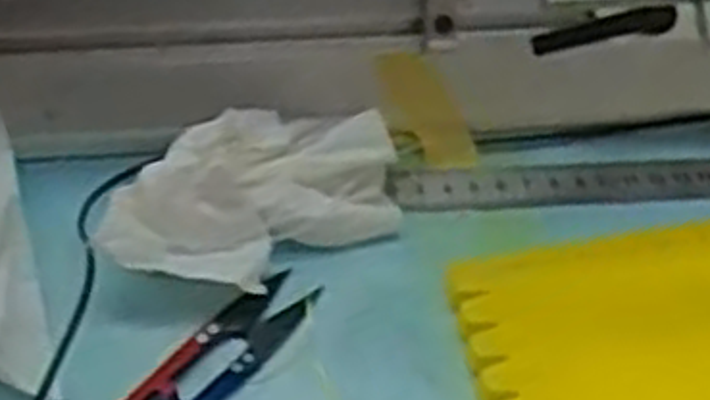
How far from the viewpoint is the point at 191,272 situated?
0.44 meters

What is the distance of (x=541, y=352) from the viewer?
1.415 feet

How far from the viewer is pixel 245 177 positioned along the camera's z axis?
458 mm

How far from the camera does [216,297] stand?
44.3 cm

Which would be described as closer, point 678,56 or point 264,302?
point 264,302

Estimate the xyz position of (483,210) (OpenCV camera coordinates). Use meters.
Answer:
(0.048, 0.004, 0.489)

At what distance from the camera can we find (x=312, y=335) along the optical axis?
1.464 feet

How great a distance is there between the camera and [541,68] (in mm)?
496

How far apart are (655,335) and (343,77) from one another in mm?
145

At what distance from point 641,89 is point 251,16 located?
0.16 meters

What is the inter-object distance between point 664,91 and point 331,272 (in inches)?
5.99

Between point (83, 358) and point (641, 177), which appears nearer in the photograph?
point (83, 358)

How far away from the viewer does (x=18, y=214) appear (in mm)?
451

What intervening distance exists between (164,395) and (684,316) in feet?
0.57

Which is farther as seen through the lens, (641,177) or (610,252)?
(641,177)

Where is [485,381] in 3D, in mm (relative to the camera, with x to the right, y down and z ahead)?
(42, 59, 428)

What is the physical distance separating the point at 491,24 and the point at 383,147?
0.06 m

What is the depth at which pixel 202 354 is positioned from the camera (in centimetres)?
43.3

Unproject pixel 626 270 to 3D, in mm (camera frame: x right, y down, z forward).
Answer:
(93, 24, 449)

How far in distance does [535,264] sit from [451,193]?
5.2 cm

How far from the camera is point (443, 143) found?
1.634ft
